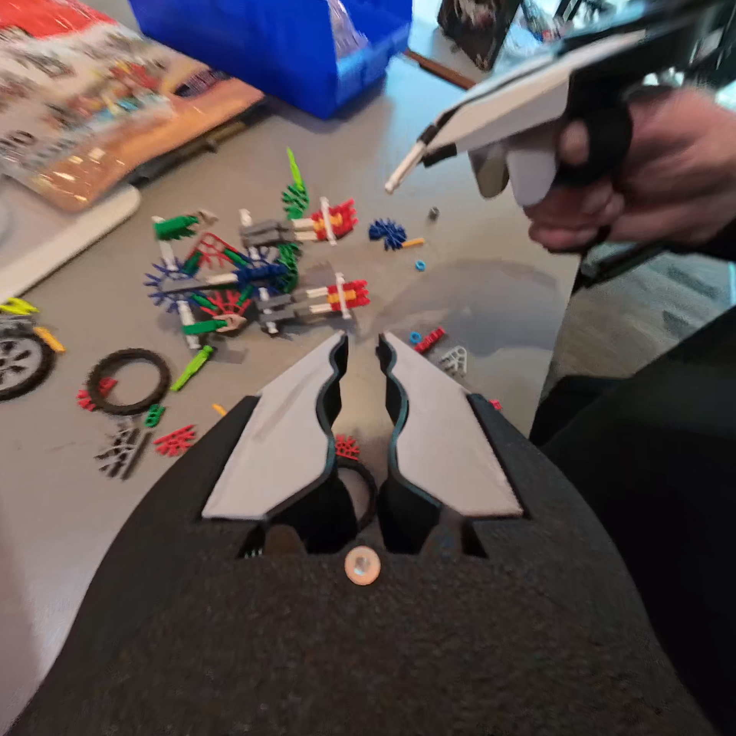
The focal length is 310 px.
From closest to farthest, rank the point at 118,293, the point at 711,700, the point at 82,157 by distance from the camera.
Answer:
the point at 711,700 → the point at 118,293 → the point at 82,157

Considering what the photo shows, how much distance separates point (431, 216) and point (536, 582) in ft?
1.116

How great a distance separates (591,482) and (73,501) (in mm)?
300

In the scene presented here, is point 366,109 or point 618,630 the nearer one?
point 618,630

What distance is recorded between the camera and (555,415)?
10.56 inches

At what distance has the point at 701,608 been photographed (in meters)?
0.123

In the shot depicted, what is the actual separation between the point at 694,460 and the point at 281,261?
286 mm

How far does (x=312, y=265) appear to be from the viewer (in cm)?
27.3

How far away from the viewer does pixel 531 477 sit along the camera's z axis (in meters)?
0.070

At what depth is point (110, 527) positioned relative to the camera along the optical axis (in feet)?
0.555

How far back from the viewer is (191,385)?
0.689ft

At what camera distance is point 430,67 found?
125.2 cm

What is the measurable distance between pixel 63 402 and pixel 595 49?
34.0cm

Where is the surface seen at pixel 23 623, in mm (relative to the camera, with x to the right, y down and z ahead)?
(-165, 122, 148)

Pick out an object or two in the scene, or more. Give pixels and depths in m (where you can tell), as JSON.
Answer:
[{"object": "black rubber ring", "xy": [361, 492]}, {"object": "black tyre", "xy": [17, 363], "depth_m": 0.193}]

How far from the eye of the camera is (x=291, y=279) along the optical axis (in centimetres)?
25.5

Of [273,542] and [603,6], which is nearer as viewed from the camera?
[273,542]

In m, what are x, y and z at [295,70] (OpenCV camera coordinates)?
(-0.078, -0.323, 0.335)
